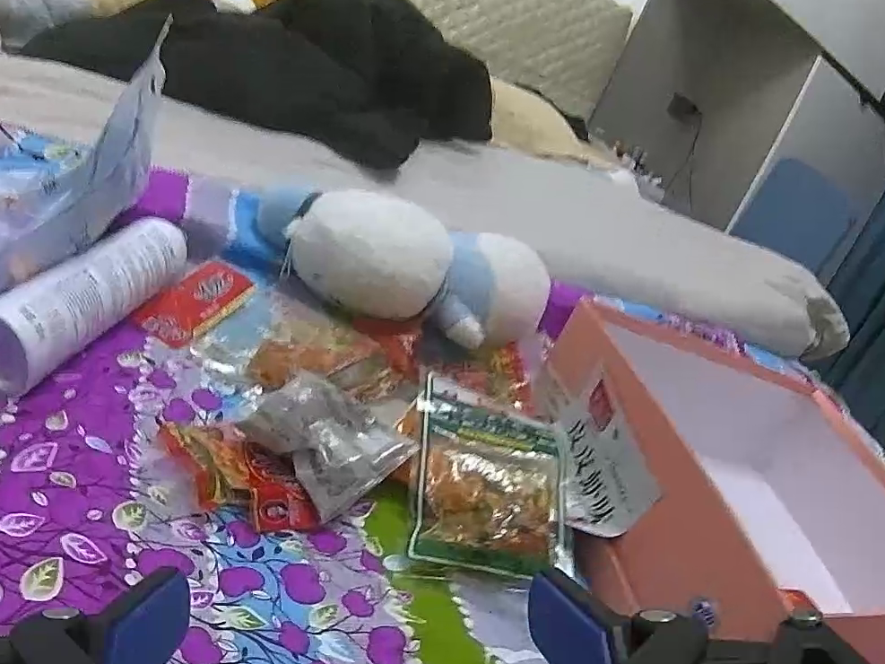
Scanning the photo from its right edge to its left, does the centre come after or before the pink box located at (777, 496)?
After.

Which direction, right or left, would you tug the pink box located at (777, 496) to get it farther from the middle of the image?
Right.

